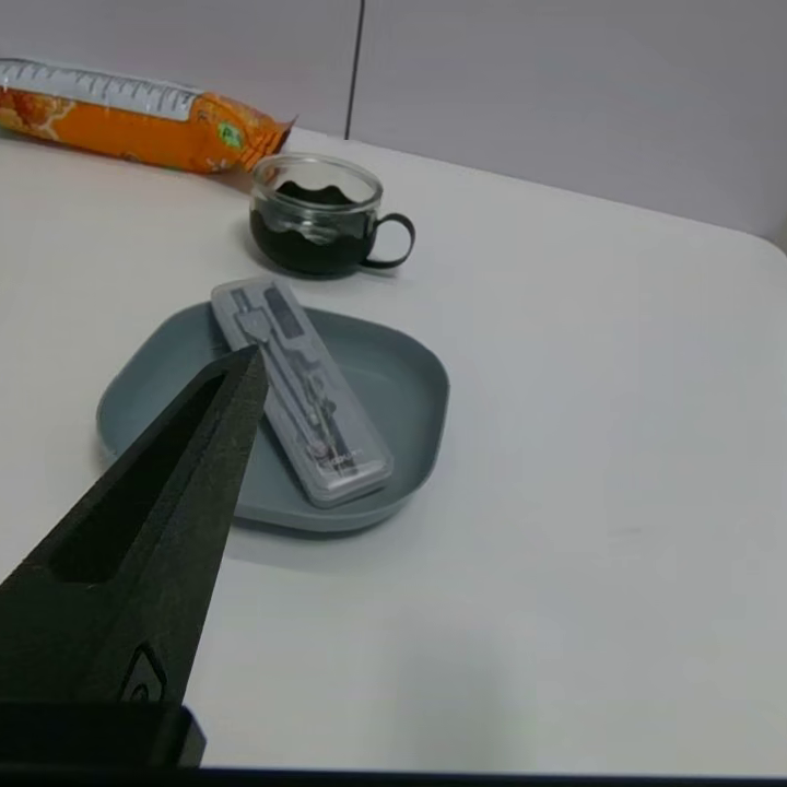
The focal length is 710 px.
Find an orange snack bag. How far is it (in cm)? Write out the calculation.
Position in the image: (148, 121)
Edge pixels: (95, 151), (108, 74)
Apparent size = sqrt((108 - 95)^2 + (151 - 74)^2) = 78 px
Physical size: about 5.1 cm
Distance = focal length * physical size / apparent size = 710 * 5.1 / 78 = 46.4 cm
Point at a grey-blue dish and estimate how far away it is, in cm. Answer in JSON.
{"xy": [391, 367], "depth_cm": 35.0}
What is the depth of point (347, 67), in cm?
57.8
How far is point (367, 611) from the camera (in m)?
0.252
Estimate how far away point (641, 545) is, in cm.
30.6
